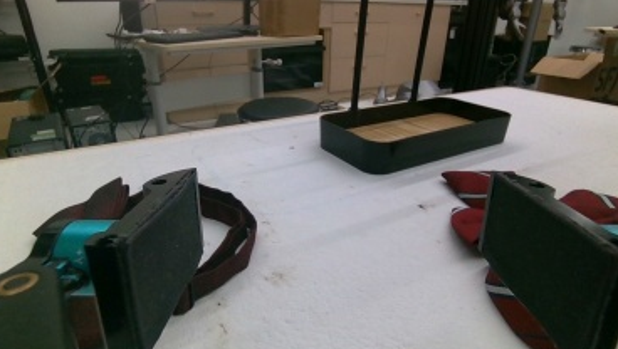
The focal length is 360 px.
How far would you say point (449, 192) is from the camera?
0.290m

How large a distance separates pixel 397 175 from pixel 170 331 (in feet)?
0.716

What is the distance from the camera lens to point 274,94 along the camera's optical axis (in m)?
2.880

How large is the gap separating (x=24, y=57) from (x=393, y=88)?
9.058ft

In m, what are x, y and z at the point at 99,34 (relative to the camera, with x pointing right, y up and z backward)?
(-1.491, 1.001, -2.548)

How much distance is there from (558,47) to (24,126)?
434.0 centimetres

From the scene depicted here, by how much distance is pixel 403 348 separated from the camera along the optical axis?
0.157 m

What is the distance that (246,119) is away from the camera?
1.292 m

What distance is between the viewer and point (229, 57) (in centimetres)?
250.5

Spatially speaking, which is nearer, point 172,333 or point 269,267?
point 172,333

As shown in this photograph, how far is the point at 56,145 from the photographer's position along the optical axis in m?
1.226

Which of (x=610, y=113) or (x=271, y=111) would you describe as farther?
(x=271, y=111)

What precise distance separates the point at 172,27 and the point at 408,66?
80.37 inches

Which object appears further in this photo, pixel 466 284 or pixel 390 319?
pixel 466 284

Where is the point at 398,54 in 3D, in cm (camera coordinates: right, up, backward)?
(78.6, 105.1, -317.7)

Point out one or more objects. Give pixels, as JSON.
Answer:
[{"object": "red tie", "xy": [472, 192]}, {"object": "dark tie", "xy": [240, 257]}]

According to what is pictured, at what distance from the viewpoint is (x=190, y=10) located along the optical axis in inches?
88.88

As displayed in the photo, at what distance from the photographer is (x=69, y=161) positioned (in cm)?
32.9
